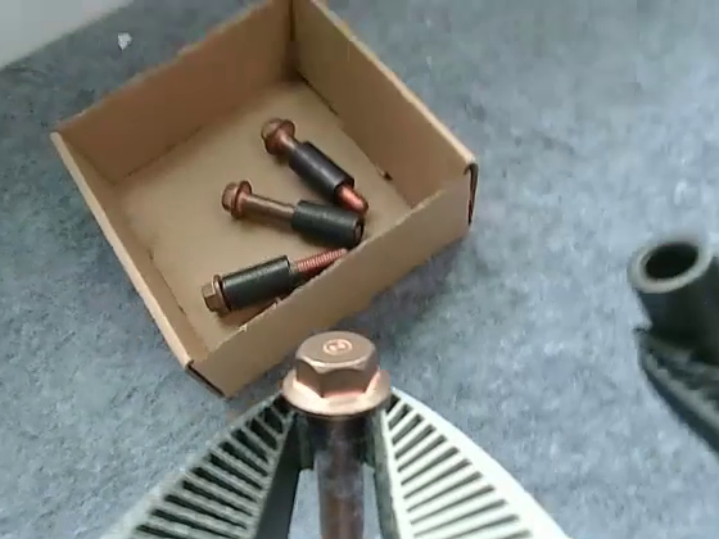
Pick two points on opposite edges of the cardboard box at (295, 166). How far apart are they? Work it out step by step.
Physical size ≈ 15.2 cm
Edge pixels: (126, 271), (412, 94)
Size in pixels = √((412 − 126)² + (271 − 94)²) = 336 px
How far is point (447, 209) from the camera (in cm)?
26.6
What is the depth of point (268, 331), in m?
0.25
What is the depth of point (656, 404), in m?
0.26
